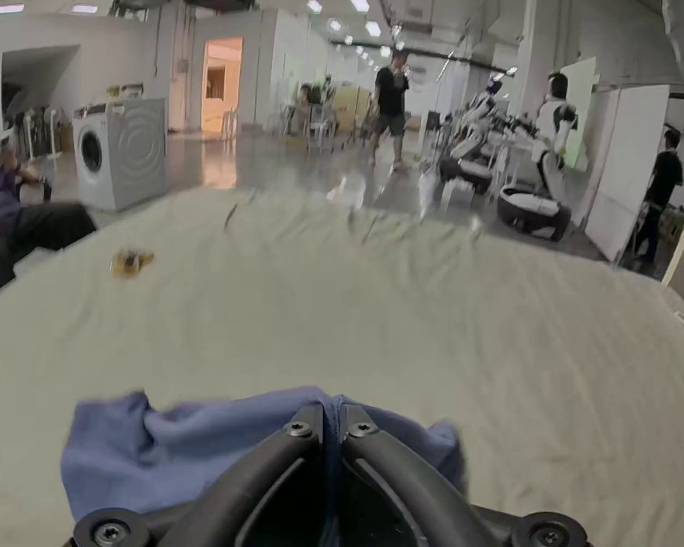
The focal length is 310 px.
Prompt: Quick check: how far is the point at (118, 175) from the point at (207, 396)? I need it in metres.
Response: 2.2

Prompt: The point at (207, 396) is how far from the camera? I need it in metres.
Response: 0.3

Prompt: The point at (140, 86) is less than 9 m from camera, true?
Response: Yes.

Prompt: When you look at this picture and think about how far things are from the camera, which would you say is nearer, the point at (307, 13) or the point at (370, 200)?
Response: point at (370, 200)

